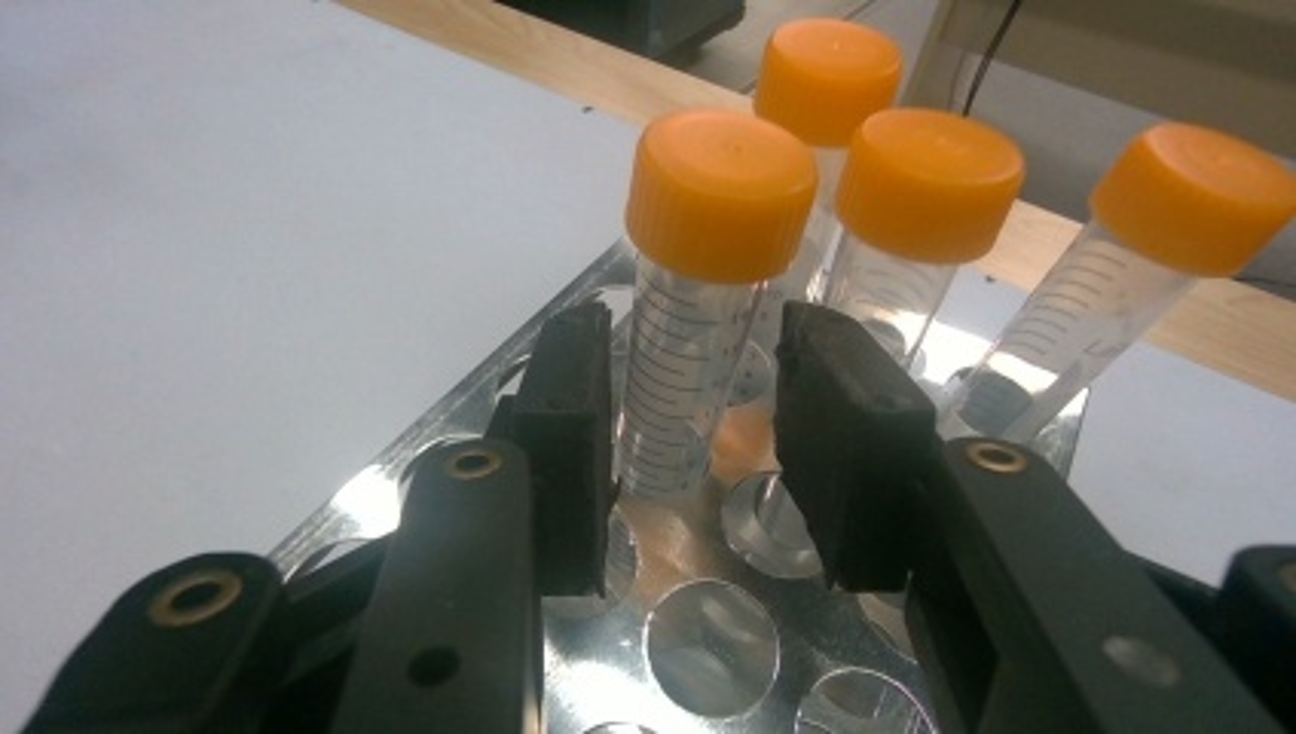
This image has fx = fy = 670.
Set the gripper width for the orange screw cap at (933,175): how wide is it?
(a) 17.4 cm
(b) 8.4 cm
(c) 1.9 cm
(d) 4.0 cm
(c) 1.9 cm
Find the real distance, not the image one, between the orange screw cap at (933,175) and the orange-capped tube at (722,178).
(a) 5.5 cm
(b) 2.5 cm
(b) 2.5 cm
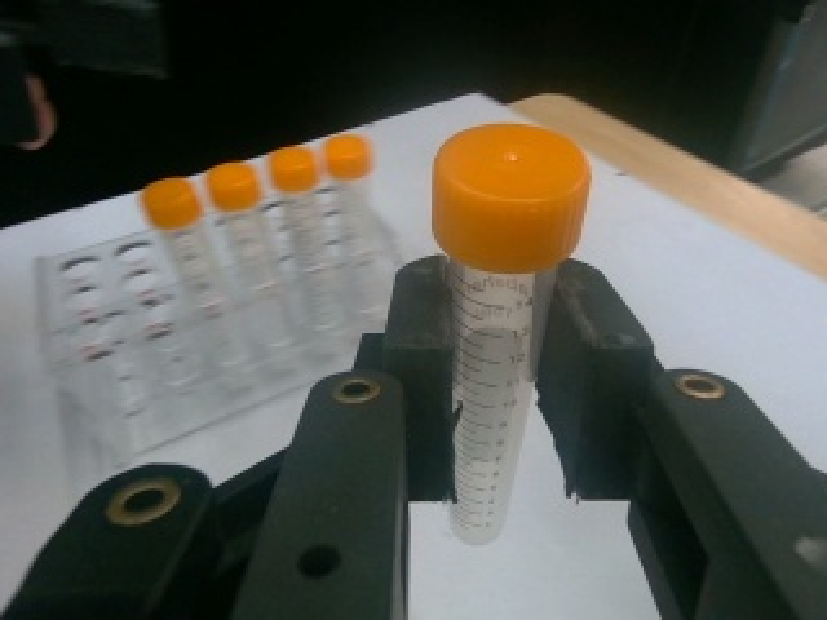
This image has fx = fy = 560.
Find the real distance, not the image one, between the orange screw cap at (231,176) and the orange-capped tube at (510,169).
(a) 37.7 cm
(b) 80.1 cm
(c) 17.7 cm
(c) 17.7 cm
